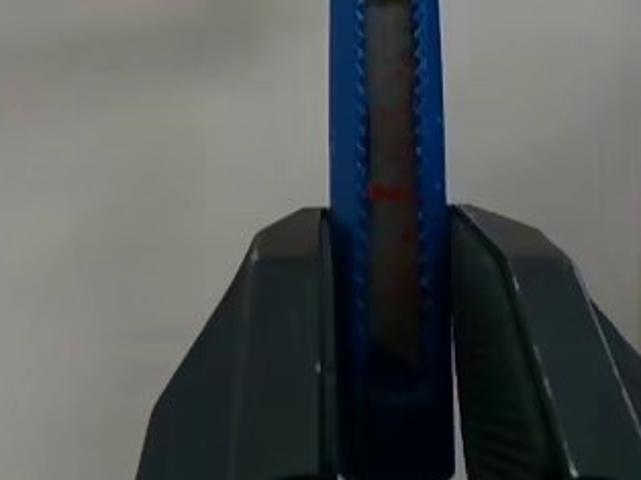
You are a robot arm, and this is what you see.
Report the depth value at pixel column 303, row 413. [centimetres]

6.4 cm

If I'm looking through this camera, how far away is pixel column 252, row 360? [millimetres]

68 mm

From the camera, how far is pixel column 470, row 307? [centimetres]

8.0 cm

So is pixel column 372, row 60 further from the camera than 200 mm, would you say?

no

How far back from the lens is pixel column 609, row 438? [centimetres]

6.1 cm

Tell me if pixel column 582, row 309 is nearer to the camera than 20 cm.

yes

